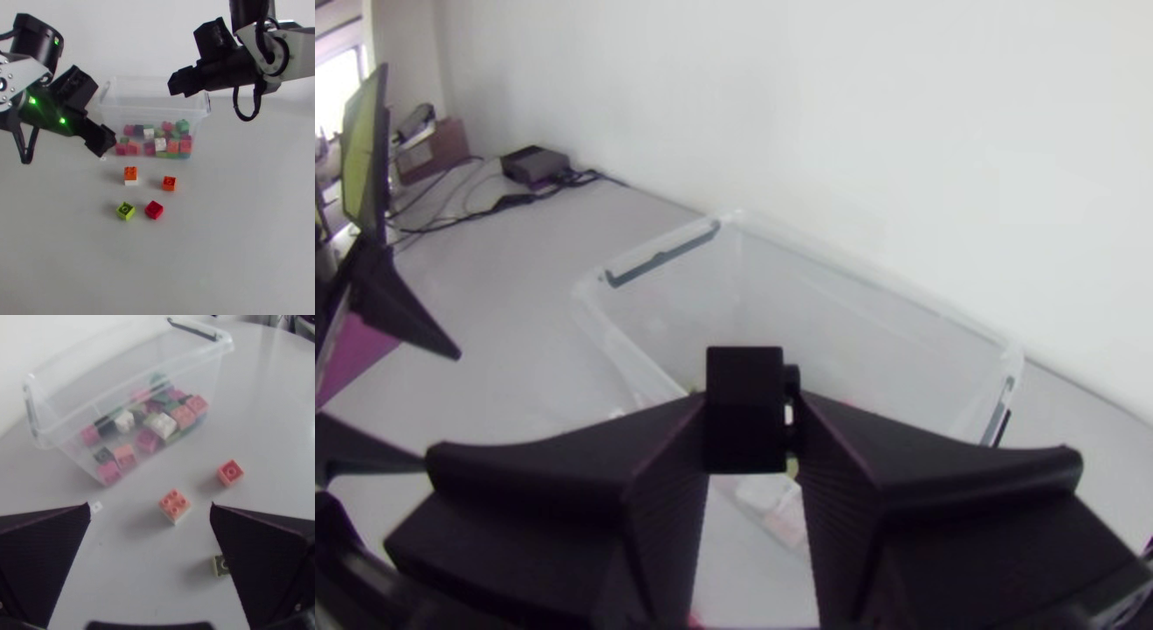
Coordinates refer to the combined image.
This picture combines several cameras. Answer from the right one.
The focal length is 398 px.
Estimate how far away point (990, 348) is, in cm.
24.5
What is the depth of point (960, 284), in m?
0.50
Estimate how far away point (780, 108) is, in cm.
53.0
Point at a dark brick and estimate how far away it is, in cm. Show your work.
Pixel: (746, 403)
Edges: (750, 347), (750, 473)
Apparent span = 473 - 347 = 126 px
Physical span ~ 3.4 cm
Distance from the camera = focal length * physical span / apparent span = 398 * 3.4 / 126 = 10.7 cm
